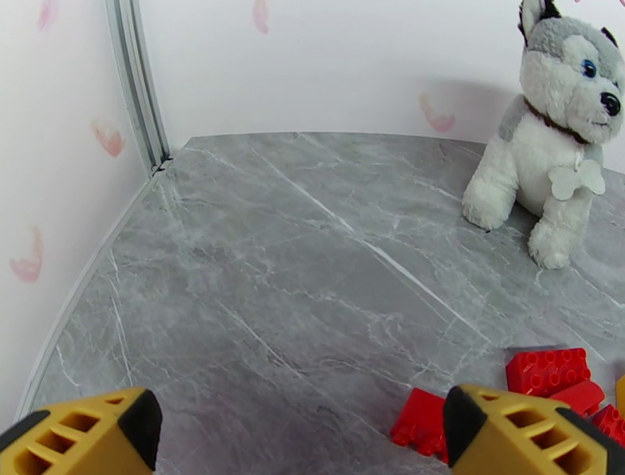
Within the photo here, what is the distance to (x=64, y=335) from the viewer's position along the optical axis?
0.683ft

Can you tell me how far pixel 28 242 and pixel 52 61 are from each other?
0.197 metres

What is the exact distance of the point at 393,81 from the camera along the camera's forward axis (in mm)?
386

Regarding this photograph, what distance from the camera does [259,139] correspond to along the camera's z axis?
431 mm

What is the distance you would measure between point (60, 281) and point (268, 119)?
33.8cm

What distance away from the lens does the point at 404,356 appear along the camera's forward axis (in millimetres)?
198

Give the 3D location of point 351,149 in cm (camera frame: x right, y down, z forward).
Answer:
(4.9, -10.8, 40.0)

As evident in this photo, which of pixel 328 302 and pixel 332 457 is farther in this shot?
pixel 328 302

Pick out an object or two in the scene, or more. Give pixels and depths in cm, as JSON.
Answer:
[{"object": "red bricks", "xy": [548, 370], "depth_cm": 15.5}]

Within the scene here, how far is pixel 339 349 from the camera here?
20.5cm

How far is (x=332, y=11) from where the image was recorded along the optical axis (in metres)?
0.332

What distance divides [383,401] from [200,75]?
430 mm

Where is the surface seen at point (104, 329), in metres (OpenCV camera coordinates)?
(-0.162, 0.071, 0.215)

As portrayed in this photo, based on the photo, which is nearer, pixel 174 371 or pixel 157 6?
pixel 174 371

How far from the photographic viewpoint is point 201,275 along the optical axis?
257 mm

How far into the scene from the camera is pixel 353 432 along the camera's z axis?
0.163 metres

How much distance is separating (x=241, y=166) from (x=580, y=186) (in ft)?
1.145

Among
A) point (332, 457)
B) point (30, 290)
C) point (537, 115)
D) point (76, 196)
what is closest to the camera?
point (332, 457)
